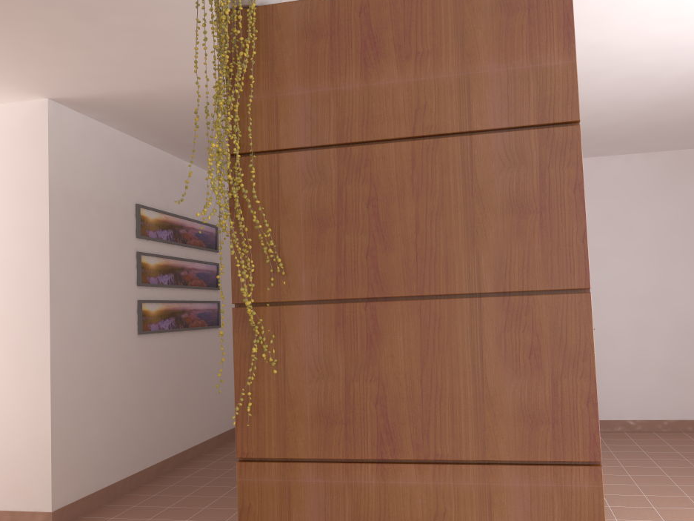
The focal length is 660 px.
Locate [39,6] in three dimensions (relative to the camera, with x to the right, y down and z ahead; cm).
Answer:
(-129, -107, 278)

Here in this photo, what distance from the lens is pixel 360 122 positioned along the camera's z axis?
169cm

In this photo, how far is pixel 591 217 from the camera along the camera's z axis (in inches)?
237

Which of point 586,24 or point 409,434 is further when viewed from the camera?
point 586,24

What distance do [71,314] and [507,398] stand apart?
3.20 m

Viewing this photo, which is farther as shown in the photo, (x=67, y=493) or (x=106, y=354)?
(x=106, y=354)

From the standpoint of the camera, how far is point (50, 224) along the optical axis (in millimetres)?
3876

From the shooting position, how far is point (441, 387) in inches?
62.8

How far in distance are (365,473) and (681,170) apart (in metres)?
5.35

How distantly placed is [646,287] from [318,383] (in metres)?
5.04

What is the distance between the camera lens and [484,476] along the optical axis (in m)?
1.56

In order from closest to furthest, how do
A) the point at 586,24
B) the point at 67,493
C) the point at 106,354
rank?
the point at 586,24
the point at 67,493
the point at 106,354

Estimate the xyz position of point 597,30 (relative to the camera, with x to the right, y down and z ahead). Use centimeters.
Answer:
(123, -113, 322)

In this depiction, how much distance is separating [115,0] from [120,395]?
8.84 feet

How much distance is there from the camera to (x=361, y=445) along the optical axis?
1631 millimetres

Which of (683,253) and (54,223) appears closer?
(54,223)

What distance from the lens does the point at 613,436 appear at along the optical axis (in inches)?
223

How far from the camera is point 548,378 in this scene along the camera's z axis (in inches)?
60.7

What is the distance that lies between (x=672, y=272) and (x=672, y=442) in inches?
59.1

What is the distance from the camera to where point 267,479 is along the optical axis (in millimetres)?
1680

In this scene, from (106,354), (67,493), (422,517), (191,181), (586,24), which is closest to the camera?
(422,517)

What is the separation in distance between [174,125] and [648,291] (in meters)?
4.29

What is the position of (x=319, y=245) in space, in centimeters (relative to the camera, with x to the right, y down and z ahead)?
(-7, -4, 169)
